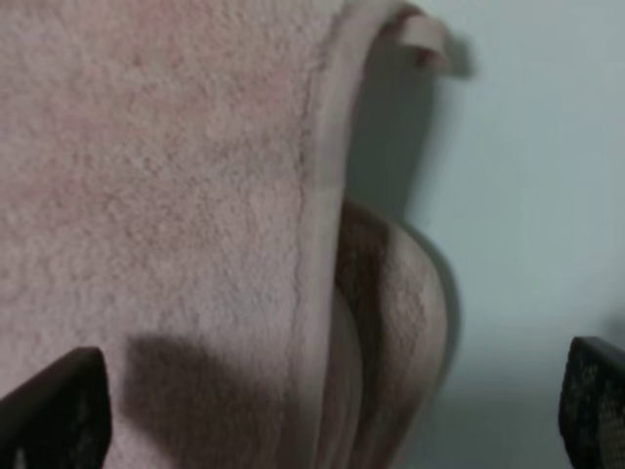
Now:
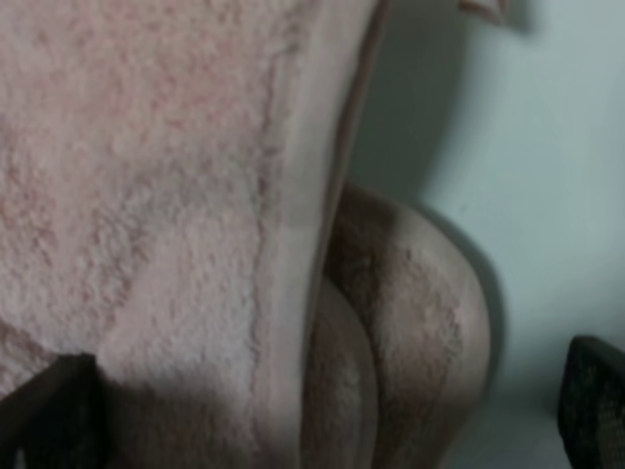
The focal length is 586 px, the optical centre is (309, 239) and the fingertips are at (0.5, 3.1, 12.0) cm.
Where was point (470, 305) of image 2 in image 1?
[431, 289]
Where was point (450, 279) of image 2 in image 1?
[416, 270]
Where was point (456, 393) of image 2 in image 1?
[421, 362]
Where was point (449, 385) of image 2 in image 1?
[416, 355]
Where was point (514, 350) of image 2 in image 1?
[468, 340]
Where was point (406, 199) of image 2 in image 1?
[388, 214]
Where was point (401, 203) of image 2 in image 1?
[382, 214]
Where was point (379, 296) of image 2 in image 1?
[363, 284]
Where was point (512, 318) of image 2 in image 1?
[465, 312]
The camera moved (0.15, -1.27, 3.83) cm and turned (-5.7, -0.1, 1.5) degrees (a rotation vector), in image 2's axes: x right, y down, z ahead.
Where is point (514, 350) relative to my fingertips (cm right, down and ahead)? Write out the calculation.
Same point in image 1: (468, 340)
Lens distortion: small
Corrected for the turn = (468, 340) rotated by (5.7, 0.1, -1.5) degrees = (469, 277)
Disparity in y = 277 - 350 = -73 px
Pixels from centre = 277 - 239 = 38 px
Depth = (focal length · move down - pixels from centre · move ahead) / disparity = (586 · (-1.27) - 38 · 3.83) / (-73) = (-744.22 - 145.54) / (-73) = -889.76 / (-73) = 12.2 cm
Right of the camera = (x - centre x) · depth / focal length = (514 - 309) · 12.2 / 586 = 4.3 cm
Down from the camera = (y - centre y) · depth / focal length = (350 - 239) · 12.2 / 586 = 2.3 cm
Offset = (right, down, depth) - fingertips = (4.3, 2.3, 12.2) - (0.5, 3.1, 12.0) = (3.8, -0.8, 0.2) cm
Is that point where the fingertips would close? maybe
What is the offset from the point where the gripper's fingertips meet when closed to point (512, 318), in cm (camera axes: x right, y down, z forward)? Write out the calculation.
Same point in image 1: (465, 312)
Lens distortion: small
Corrected for the turn = (465, 312) rotated by (5.7, 0.1, -1.5) degrees = (466, 249)
Disparity in y = 249 - 318 = -69 px
Pixels from centre = 249 - 239 = 10 px
Depth = (focal length · move down - pixels from centre · move ahead) / disparity = (586 · (-1.27) - 10 · 3.83) / (-69) = (-744.22 - 38.3) / (-69) = -782.52 / (-69) = 11.3 cm
Right of the camera = (x - centre x) · depth / focal length = (512 - 309) · 11.3 / 586 = 3.9 cm
Down from the camera = (y - centre y) · depth / focal length = (318 - 239) · 11.3 / 586 = 1.5 cm
Offset = (right, down, depth) - fingertips = (3.9, 1.5, 11.3) - (0.5, 3.1, 12.0) = (3.4, -1.6, -0.7) cm
Is that point where the fingertips would close? maybe
